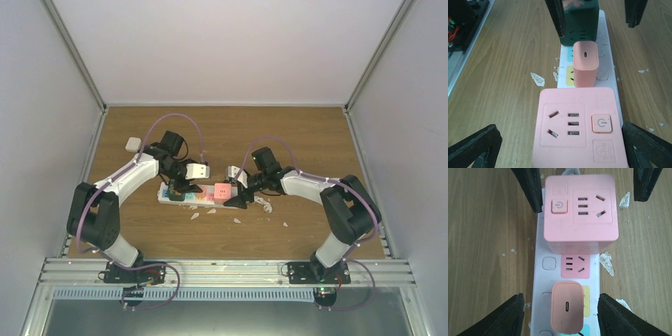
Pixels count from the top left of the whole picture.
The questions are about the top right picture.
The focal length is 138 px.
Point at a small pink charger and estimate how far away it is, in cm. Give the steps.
Location: (586, 63)
Edge pixels: (573, 64), (598, 64)
Apparent size = 598 - 573 = 25 px
Actual size ~ 2.7 cm
Distance from the camera = focal length * actual size / apparent size = 138 * 2.7 / 25 = 14.9 cm
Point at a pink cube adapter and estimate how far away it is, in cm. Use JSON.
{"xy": [575, 129], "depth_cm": 9.2}
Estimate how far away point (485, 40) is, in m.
0.30
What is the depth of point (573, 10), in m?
0.17
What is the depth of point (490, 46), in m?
0.29
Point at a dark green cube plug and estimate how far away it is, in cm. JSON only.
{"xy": [581, 21], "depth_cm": 17.9}
